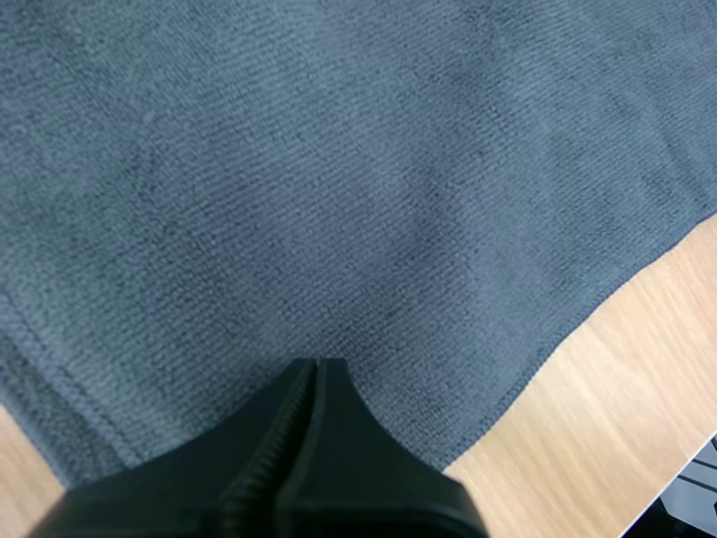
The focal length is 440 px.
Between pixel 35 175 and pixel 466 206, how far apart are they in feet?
0.42

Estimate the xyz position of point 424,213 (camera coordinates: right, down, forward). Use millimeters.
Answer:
(19, -18, 147)

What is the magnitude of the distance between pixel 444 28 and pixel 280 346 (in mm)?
125

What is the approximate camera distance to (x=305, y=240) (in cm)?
13.5

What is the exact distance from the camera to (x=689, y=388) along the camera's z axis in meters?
0.19

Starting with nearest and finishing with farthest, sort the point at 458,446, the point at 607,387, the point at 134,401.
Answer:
the point at 134,401, the point at 458,446, the point at 607,387

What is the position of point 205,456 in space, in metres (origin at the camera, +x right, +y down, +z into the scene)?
(-0.025, 0.030, 0.067)

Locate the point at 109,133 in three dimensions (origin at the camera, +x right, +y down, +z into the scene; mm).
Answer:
(-71, -37, 120)

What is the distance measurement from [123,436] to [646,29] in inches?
9.77

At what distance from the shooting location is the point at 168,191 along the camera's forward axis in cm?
12.3

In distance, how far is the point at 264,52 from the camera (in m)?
0.13

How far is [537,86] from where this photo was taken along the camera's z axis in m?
0.17

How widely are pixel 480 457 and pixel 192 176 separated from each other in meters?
0.13

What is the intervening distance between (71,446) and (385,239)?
0.10 metres

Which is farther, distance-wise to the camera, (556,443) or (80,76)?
(556,443)

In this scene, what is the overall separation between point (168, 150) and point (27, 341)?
61 mm

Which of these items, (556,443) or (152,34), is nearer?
(152,34)

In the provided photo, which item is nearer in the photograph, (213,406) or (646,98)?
(213,406)

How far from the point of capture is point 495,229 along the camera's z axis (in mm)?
155

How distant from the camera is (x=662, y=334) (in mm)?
185

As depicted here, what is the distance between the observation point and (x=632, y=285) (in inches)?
7.13

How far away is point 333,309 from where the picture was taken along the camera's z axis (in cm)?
13.6

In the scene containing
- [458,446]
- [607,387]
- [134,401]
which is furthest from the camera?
[607,387]
